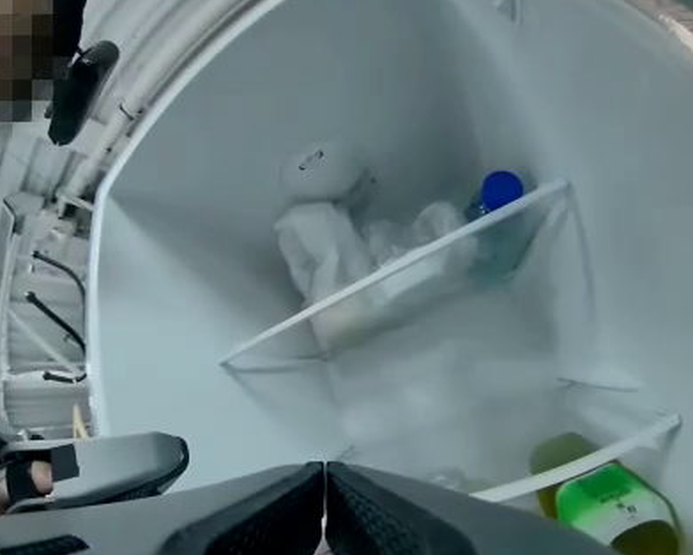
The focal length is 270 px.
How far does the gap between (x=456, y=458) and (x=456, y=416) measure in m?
0.078

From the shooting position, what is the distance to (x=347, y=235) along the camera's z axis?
38.2cm

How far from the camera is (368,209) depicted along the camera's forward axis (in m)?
0.481

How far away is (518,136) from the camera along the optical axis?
0.232 m

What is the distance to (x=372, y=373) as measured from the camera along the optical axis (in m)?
0.495

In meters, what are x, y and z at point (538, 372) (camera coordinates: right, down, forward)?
(0.324, 0.145, 0.380)

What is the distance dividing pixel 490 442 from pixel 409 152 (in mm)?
493

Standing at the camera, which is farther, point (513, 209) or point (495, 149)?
point (495, 149)

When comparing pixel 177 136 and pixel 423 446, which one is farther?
pixel 423 446

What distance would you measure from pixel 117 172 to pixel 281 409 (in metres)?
0.390

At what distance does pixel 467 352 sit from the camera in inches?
17.22

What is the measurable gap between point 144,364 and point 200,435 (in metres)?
0.096

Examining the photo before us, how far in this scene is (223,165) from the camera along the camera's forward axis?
0.317 metres

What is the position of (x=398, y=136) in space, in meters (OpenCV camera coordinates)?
(0.075, -0.202, 0.372)

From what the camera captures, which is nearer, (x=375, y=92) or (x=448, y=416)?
(x=375, y=92)

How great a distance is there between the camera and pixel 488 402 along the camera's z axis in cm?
39.9

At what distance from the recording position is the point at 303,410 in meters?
0.395

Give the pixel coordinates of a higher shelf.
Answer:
(380, 287)
